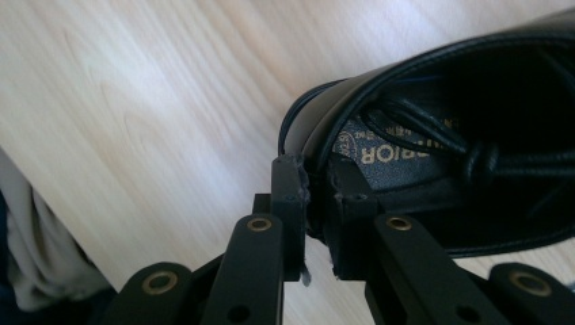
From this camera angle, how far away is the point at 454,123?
0.595ft

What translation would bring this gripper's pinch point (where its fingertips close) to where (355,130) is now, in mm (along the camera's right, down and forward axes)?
(34, -26, 72)

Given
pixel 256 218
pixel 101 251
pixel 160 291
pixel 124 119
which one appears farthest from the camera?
pixel 101 251

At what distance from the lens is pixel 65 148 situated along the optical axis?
9.96 inches

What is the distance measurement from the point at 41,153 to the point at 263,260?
0.294m

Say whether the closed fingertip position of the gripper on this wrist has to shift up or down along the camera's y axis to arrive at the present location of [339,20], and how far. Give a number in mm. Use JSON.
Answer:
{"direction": "up", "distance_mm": 96}

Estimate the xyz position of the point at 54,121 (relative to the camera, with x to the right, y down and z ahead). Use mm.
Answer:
(-197, -35, 248)

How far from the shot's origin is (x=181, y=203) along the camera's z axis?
9.52 inches

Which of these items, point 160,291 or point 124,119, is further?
point 124,119

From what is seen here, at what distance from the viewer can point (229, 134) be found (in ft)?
0.718

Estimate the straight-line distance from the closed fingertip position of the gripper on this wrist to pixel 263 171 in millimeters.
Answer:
111

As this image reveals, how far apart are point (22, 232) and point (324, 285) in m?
0.297

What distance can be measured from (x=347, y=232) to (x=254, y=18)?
16.8 cm

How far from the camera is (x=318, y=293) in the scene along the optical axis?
233mm

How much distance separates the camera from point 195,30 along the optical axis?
8.07 inches

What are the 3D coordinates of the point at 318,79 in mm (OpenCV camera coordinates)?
(21, -56, 197)

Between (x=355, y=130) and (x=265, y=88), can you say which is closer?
(x=355, y=130)

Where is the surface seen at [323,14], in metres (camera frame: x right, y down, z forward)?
(0.023, -0.094, 0.187)

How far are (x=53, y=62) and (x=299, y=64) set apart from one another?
19.9cm

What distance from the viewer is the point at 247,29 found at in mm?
198

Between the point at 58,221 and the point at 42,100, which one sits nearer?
the point at 42,100

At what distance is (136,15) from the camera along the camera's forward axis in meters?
0.211

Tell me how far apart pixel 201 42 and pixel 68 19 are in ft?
0.361

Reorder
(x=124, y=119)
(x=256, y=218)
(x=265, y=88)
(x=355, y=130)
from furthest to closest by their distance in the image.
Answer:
(x=124, y=119) > (x=265, y=88) > (x=355, y=130) > (x=256, y=218)

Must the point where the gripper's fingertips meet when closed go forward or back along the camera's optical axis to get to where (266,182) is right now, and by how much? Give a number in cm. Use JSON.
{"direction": "forward", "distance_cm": 10.9}

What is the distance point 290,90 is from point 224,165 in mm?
76

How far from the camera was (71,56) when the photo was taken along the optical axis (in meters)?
0.230
